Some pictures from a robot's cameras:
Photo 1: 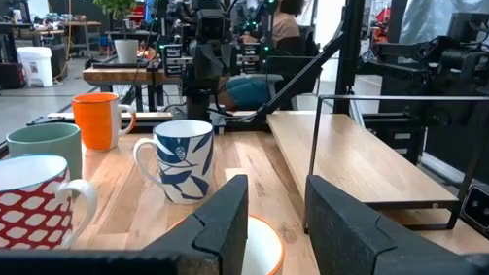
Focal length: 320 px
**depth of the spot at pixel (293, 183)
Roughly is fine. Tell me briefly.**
Roughly 0.52 meters from the viewpoint.

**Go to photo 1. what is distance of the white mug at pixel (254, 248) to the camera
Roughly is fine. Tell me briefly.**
It's about 0.22 meters away.

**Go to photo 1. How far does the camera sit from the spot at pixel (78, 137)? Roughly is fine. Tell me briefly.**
About 0.46 meters from the camera.

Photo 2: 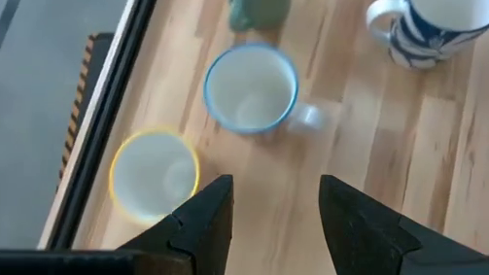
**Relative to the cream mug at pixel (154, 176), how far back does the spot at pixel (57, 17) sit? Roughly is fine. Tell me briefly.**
Roughly 1.19 meters farther from the camera.

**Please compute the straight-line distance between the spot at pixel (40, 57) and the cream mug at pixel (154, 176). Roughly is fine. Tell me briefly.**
I'd say 1.50 meters.

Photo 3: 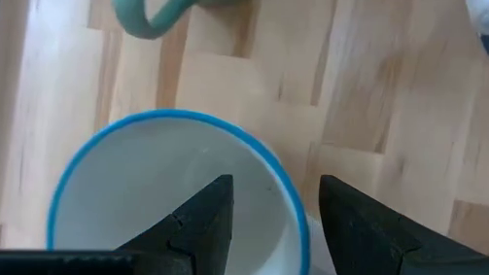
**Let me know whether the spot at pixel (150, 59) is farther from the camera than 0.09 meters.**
Yes.

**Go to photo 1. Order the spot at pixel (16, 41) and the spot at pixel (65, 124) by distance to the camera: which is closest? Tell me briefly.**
The spot at pixel (65, 124) is nearer.

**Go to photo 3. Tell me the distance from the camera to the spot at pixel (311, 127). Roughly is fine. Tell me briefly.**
0.19 meters.

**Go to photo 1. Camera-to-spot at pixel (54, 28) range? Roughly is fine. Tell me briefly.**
That's 5.08 meters.

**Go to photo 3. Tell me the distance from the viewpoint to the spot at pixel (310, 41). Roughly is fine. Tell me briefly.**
It's 0.19 meters away.

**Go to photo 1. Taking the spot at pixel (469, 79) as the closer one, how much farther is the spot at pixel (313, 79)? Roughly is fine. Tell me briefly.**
0.14 meters, approximately.

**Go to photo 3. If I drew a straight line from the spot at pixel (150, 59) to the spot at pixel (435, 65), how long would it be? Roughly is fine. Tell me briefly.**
About 0.18 meters.

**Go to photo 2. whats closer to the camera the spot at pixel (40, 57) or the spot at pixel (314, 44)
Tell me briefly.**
Closer: the spot at pixel (314, 44)

